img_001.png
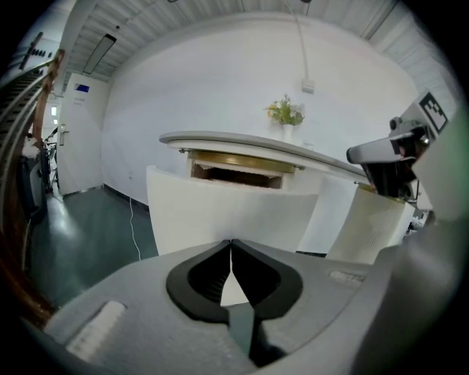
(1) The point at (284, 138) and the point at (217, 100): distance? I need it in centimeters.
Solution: ~57.4 cm
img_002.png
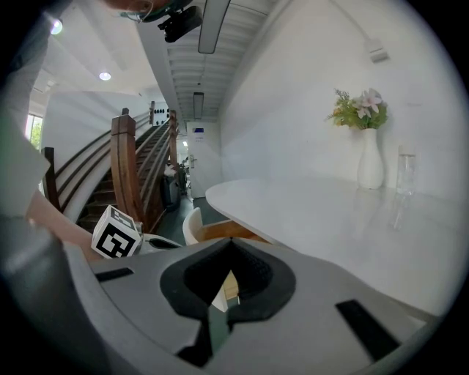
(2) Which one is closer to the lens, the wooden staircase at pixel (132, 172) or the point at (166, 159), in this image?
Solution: the wooden staircase at pixel (132, 172)
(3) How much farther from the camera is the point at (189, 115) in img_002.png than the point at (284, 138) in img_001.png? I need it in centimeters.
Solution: 257.0 cm
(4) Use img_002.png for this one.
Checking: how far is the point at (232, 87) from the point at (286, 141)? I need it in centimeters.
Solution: ~182.4 cm
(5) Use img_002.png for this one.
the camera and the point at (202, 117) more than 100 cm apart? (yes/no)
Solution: yes
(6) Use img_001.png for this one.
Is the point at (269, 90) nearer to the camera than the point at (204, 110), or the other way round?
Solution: the point at (269, 90)
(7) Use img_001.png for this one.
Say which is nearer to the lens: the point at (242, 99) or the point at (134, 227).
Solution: the point at (242, 99)
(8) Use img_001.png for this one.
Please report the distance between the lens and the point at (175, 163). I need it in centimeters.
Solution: ~89.1 cm
